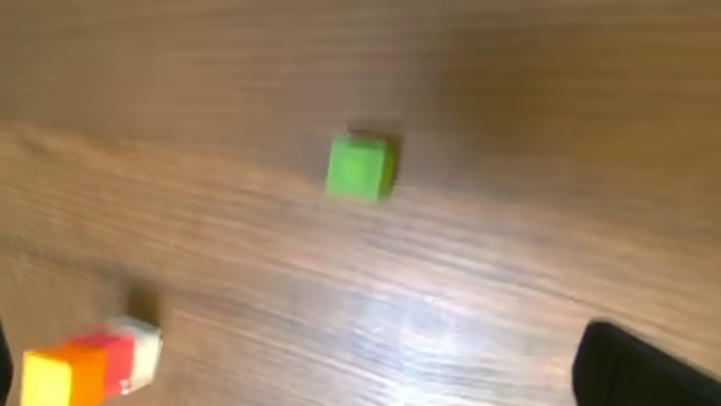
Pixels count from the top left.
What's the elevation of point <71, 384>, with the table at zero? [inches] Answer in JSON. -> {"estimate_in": 3.3}
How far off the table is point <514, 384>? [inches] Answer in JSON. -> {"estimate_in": 0.0}
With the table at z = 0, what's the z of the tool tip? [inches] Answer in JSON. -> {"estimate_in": 8.7}
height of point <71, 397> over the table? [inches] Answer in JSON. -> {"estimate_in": 3.2}
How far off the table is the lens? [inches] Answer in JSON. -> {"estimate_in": 12.4}
